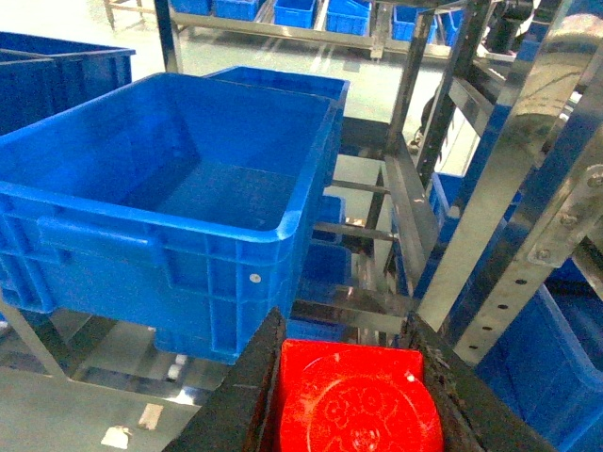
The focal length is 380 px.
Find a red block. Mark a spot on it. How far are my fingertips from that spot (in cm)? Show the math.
Where the fingertips would meet: at (339, 321), depth ≈ 10.1 cm
Red block: at (355, 400), depth ≈ 7.1 cm
Forward = object depth − fingertip depth = 7.1 − 10.1 = -3.0 cm
Right of the fingertips ≈ 0.0 cm
Down from the fingertips ≈ 0.8 cm
Distance = √(forward² + right² + down²) = √((-3.0)² + 0.0² + 0.8²) = 3.1 cm
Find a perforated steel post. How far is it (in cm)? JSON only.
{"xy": [557, 244], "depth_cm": 39.8}
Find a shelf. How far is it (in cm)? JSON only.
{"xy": [508, 187], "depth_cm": 32.8}
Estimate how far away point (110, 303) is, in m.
0.376
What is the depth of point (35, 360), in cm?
82.3
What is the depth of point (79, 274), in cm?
35.4
